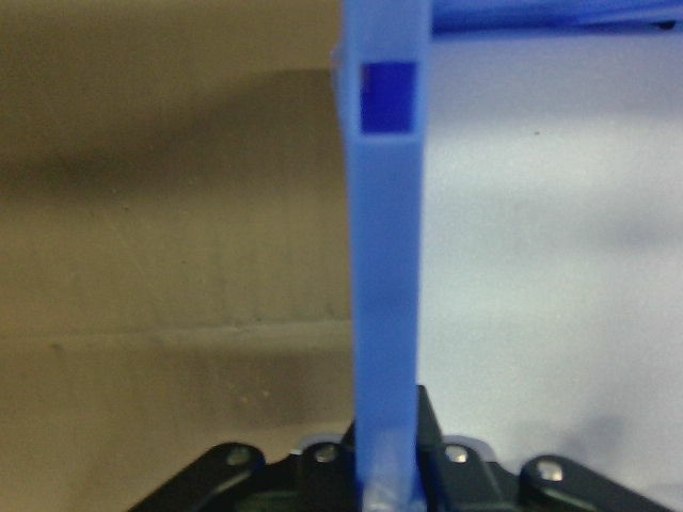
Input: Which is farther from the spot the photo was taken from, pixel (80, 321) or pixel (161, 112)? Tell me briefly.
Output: For pixel (80, 321) versus pixel (161, 112), the deeper object is pixel (80, 321).
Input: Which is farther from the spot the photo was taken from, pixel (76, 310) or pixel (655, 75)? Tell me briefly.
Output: For pixel (76, 310) versus pixel (655, 75), the deeper object is pixel (76, 310).
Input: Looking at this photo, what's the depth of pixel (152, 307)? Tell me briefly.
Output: Along the camera's viewing axis, pixel (152, 307) is 280 mm out.
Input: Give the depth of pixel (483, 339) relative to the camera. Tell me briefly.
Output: Pixel (483, 339) appears at a camera distance of 297 mm.
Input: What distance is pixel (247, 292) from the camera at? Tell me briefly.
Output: Along the camera's viewing axis, pixel (247, 292) is 280 mm out.
